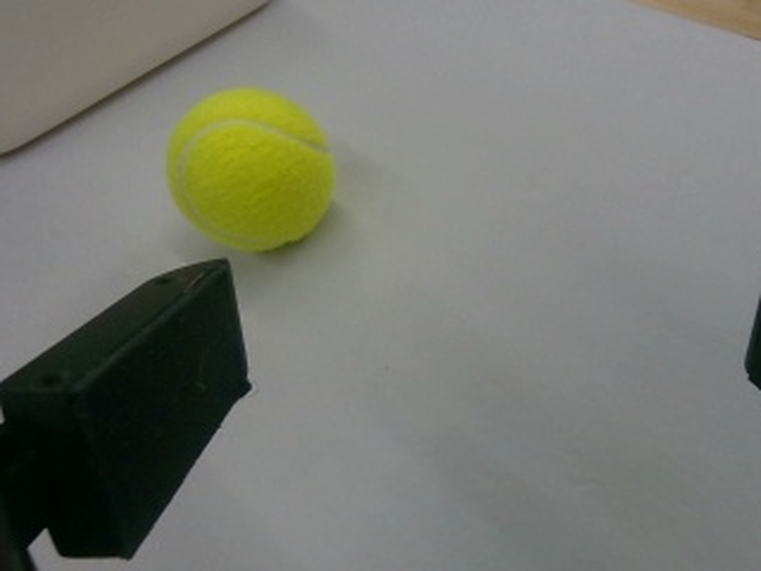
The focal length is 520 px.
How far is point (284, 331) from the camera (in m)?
0.215
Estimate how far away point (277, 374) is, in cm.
20.3
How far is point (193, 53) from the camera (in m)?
0.347
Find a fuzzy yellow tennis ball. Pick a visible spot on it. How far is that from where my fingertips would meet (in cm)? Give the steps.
Where the fingertips would meet: at (499, 315), depth ≈ 11.2 cm
Fuzzy yellow tennis ball: at (250, 160), depth ≈ 19.4 cm
Ahead = object depth - fingertip depth = 19.4 - 11.2 = 8.2 cm
Right of the fingertips ≈ -8.7 cm
Down from the fingertips ≈ -5.3 cm
Total distance = sqrt(ahead^2 + right^2 + down^2) = sqrt(8.2^2 + (-8.7)^2 + (-5.3)^2) = 13.1 cm
